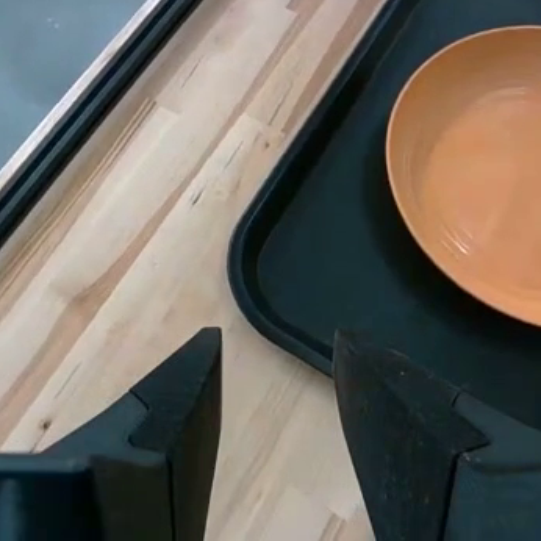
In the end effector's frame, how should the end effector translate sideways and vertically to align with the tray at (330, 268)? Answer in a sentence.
The gripper should go 0.06 m to the right and 0.08 m down.
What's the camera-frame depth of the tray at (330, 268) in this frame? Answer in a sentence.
I'd say 0.38 m.
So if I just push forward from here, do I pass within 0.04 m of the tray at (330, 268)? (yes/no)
No.
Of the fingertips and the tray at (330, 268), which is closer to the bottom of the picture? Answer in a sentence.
The fingertips are closer to the bottom edge than the tray at (330, 268).
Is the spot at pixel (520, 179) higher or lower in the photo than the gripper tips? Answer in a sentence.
In the photo, the spot at pixel (520, 179) appears higher than the gripper tips.
